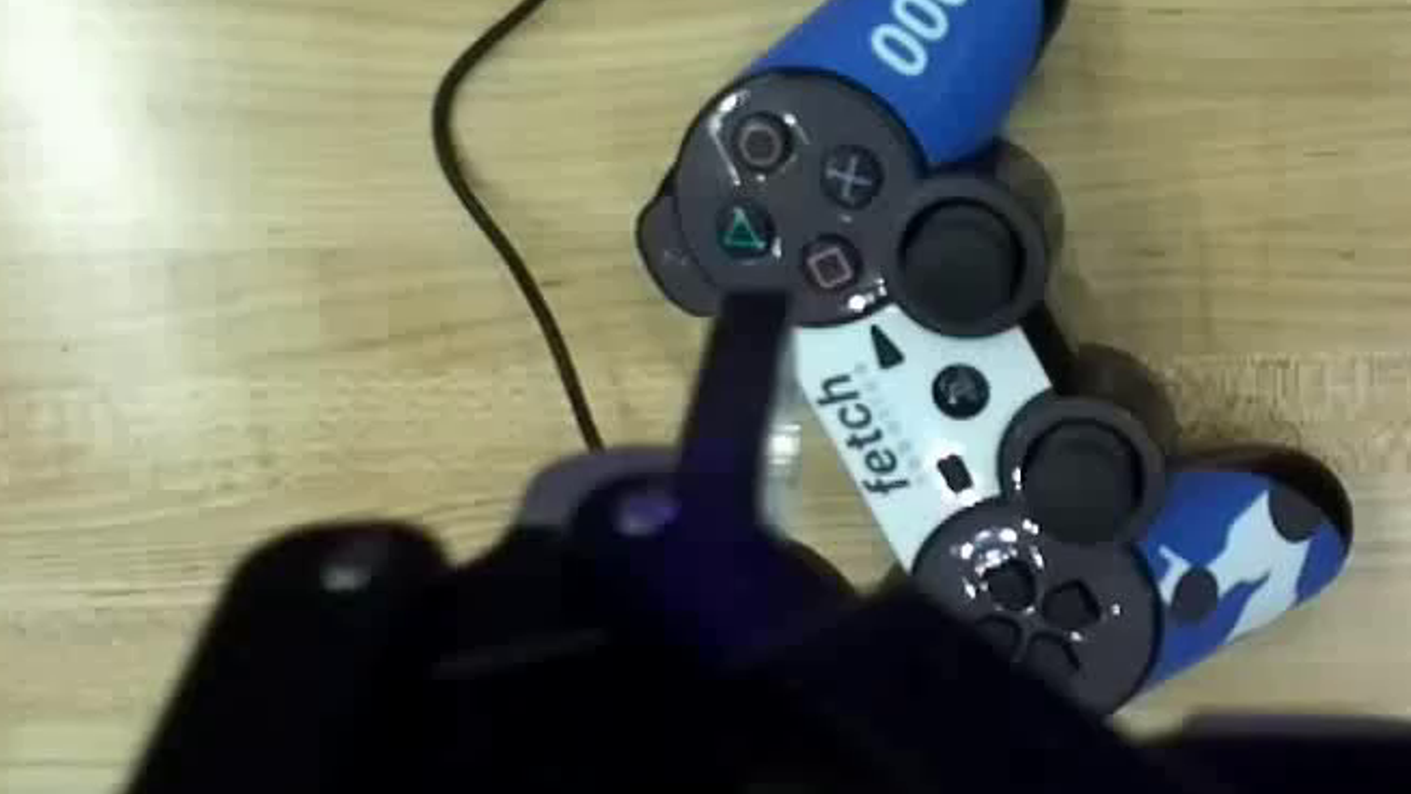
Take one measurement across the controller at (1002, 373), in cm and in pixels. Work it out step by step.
Physical span ≈ 13.7 cm
Endpoints: (804, 21), (1171, 674)
Span in the image = √((1171 - 804)² + (674 - 21)²) = 749 px
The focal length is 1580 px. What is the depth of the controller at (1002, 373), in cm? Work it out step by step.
Distance from the camera = focal length · physical span / span in the image = 1580 · 13.7 / 749 = 28.9 cm
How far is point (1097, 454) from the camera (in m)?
0.277
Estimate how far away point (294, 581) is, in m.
0.102
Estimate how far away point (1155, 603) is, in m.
0.286
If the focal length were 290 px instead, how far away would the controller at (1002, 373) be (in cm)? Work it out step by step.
Distance from the camera = focal length · physical span / span in the image = 290 · 13.7 / 749 = 5.3 cm
